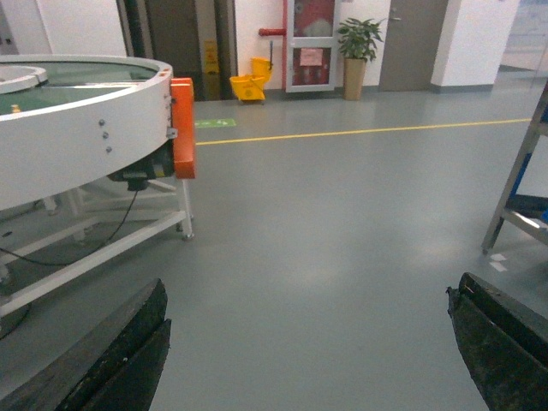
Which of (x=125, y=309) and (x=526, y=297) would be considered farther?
(x=526, y=297)

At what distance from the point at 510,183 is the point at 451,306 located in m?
1.810

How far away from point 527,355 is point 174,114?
1.534 meters

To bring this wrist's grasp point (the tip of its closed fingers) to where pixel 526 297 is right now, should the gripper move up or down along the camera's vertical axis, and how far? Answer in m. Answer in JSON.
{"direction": "down", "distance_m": 0.350}

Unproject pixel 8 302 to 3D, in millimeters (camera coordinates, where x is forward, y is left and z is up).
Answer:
(1219, 971, -316)

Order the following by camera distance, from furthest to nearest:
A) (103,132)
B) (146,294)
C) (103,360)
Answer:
1. (103,132)
2. (146,294)
3. (103,360)

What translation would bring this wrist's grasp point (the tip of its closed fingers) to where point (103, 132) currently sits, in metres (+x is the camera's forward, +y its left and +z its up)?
(0.978, 0.571, 0.280)

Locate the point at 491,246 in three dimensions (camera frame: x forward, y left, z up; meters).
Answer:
(1.785, -1.083, -0.167)

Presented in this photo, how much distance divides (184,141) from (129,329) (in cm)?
147.9

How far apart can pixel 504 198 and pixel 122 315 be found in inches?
75.04

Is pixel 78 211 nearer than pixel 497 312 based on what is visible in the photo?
No

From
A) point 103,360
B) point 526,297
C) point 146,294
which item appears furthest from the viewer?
point 526,297

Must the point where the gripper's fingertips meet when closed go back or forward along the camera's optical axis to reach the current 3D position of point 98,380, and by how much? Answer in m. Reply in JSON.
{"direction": "back", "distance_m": 0.032}

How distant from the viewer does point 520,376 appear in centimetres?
7.7

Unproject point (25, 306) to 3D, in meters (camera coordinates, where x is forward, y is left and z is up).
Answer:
(1.419, 1.064, -0.382)

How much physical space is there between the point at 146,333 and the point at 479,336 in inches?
3.45

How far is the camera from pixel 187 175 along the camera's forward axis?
1.512 metres

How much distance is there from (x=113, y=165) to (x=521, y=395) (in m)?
1.237

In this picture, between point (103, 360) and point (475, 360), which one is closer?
point (103, 360)

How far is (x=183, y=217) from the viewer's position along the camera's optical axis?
1.792 meters

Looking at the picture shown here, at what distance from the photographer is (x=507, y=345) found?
0.080 metres

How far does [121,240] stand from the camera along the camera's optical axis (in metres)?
1.559

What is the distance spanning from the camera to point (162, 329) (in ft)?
0.429

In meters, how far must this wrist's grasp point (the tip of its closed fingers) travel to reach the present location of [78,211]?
1.957

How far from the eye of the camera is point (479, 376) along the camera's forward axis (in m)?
0.094

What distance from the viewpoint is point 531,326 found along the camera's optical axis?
74 mm

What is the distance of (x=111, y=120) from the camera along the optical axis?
43.12 inches
